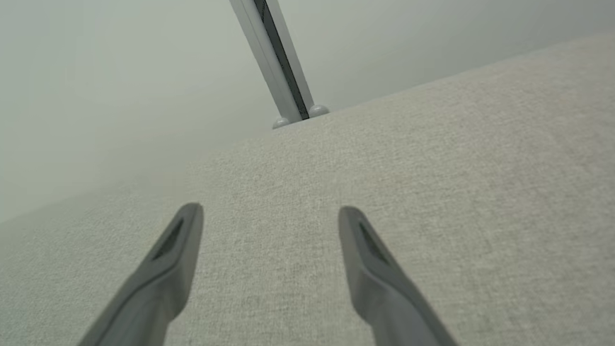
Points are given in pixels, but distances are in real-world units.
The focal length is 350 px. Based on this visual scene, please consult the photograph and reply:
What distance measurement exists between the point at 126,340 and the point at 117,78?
2.352 feet

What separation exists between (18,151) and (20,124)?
8.3 centimetres

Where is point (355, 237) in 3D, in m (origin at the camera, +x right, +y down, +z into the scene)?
(0.013, 0.017, 0.094)

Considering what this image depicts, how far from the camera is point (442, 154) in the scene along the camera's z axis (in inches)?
9.89

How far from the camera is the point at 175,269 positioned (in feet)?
0.26

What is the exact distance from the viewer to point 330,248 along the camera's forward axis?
0.21 metres

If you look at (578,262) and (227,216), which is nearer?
(578,262)

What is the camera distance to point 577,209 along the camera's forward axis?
182 mm

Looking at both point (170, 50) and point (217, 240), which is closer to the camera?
point (217, 240)

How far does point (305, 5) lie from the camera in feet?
1.93

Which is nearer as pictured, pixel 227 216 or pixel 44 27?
pixel 227 216

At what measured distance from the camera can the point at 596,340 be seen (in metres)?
0.13

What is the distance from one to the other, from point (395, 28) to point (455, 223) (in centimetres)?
48.7

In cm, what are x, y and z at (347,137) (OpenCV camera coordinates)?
(3.5, -3.2, 31.9)

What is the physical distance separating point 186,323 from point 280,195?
0.385 ft

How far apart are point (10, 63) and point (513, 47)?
92.7cm

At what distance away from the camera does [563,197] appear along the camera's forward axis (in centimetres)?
19.0

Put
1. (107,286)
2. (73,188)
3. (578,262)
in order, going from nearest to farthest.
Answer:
(578,262) → (107,286) → (73,188)

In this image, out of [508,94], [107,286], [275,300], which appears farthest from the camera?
[508,94]

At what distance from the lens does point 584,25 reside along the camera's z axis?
1.909 feet

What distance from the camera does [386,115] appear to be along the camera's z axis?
1.090 ft

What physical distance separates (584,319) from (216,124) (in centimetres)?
65.8

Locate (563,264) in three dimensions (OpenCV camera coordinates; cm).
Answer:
(11.5, 4.1, 16.2)
